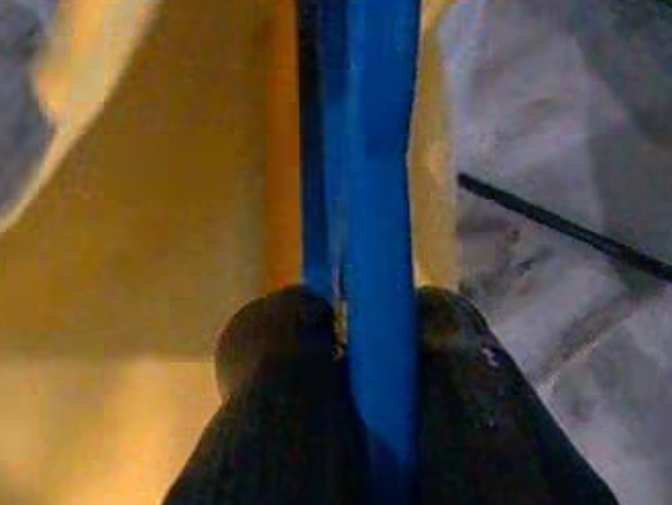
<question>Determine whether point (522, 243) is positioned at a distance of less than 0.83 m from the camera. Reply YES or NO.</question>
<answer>NO</answer>
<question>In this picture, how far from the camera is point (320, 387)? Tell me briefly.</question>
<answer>The range from the camera to point (320, 387) is 0.071 m.</answer>
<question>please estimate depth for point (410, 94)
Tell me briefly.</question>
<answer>Point (410, 94) appears at a camera distance of 0.074 m.</answer>
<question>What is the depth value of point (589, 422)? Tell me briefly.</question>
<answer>The z-distance from the camera to point (589, 422) is 0.933 m.</answer>
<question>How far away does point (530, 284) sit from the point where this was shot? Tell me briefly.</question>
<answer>Point (530, 284) lies at roughly 1.056 m from the camera.</answer>
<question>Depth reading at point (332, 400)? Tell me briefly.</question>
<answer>Looking through the camera, point (332, 400) is about 0.070 m away.</answer>
